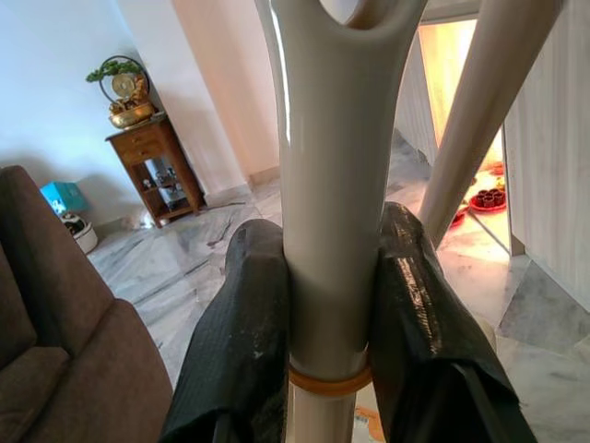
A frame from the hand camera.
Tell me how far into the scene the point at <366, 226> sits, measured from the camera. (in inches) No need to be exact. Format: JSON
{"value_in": 3}
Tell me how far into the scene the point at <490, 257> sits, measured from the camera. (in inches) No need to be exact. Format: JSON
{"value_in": 49}
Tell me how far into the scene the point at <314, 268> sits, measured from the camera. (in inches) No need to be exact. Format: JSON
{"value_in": 3}
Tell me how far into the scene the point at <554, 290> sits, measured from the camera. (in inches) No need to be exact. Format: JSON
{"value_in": 41}
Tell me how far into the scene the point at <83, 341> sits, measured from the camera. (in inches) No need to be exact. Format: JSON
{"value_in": 32}
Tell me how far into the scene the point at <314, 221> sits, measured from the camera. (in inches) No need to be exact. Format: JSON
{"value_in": 3}
